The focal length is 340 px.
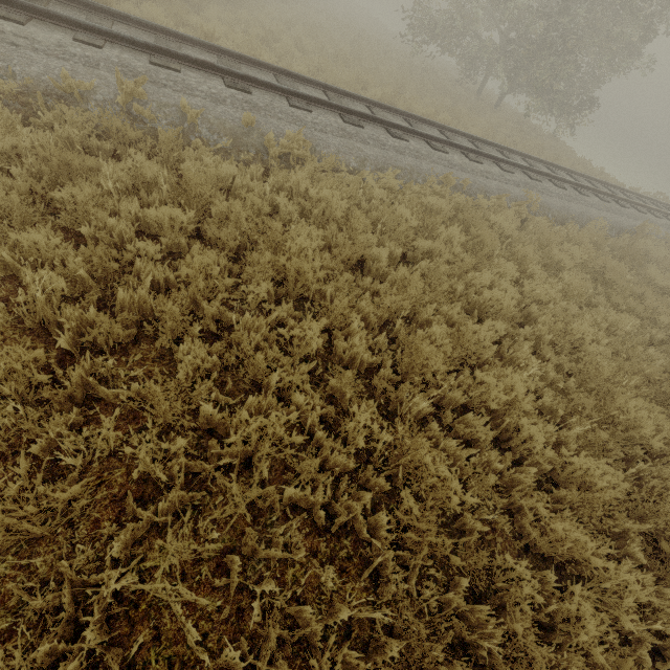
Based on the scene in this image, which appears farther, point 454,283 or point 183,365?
point 454,283

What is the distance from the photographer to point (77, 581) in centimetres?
208

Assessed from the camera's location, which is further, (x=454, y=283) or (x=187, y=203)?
(x=454, y=283)

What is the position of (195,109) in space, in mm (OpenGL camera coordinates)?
(-2559, 4130, -6133)

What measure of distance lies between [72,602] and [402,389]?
305cm

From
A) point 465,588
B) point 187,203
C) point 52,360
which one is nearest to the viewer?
point 52,360

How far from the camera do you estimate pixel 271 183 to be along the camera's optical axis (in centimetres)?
561

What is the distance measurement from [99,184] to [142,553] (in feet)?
14.4

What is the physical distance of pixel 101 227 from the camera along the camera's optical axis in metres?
3.95

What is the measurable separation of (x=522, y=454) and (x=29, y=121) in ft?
27.1

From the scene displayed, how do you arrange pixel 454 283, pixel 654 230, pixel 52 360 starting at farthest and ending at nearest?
1. pixel 654 230
2. pixel 454 283
3. pixel 52 360

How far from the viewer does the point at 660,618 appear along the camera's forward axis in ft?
10.6

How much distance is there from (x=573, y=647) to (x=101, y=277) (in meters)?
5.47

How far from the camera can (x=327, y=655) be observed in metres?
2.00

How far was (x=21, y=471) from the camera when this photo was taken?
6.74 ft

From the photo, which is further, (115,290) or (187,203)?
(187,203)

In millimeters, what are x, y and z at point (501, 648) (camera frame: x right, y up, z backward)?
(1299, -2439, -2605)

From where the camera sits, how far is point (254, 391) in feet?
11.5

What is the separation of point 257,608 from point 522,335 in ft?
17.5

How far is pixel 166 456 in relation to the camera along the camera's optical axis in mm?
2818

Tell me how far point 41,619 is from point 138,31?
10.2 m

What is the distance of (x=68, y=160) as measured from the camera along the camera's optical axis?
402cm

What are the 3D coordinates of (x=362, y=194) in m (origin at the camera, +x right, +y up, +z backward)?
(0.55, 2.81, -6.69)
